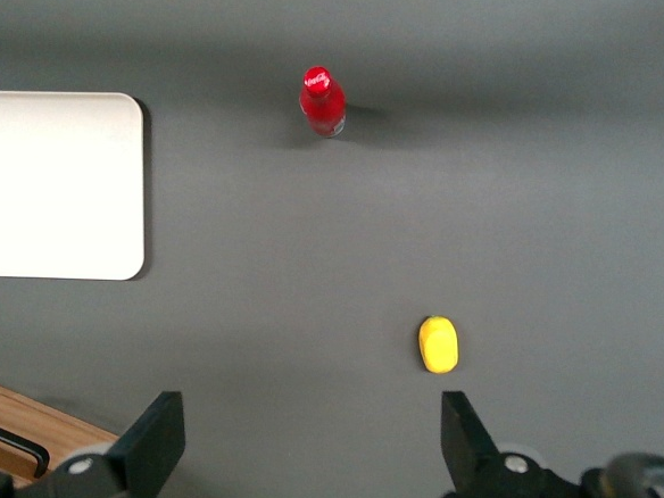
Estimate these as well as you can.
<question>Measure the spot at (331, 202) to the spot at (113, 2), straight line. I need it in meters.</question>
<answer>0.414 metres</answer>
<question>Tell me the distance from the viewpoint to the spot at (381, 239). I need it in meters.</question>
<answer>0.622 metres</answer>
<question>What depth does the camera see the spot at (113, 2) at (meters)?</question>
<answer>0.609 metres</answer>
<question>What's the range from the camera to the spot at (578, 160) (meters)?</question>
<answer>0.605 metres</answer>
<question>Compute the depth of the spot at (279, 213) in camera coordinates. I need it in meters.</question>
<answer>0.624 metres</answer>
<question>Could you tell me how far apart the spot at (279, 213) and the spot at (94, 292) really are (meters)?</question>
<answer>0.297 metres</answer>
